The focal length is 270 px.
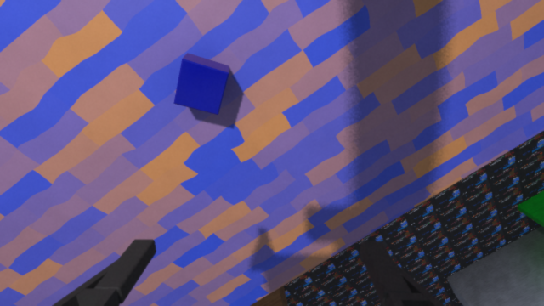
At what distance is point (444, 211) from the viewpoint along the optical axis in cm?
174.9

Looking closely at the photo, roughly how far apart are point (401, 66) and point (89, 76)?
34.6 centimetres

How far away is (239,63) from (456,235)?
2.181m

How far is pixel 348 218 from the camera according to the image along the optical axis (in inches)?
16.70

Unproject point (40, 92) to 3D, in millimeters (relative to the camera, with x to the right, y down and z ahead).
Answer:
(-235, -62, 274)

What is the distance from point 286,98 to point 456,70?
0.219 m

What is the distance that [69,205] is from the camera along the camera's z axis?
13.23 inches

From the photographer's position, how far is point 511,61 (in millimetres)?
344

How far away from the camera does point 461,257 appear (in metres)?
2.009

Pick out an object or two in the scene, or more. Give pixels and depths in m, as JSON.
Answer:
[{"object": "block", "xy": [201, 83], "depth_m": 0.254}]

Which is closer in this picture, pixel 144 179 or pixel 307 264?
pixel 144 179

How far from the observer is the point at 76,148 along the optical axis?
12.03 inches

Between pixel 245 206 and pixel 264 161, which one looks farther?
pixel 245 206

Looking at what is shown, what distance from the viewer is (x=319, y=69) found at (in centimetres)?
30.9

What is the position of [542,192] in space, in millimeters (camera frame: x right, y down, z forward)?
(1812, 265, 1806)

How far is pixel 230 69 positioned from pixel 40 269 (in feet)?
1.255

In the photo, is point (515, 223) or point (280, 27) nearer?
point (280, 27)

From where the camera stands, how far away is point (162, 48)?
0.897ft
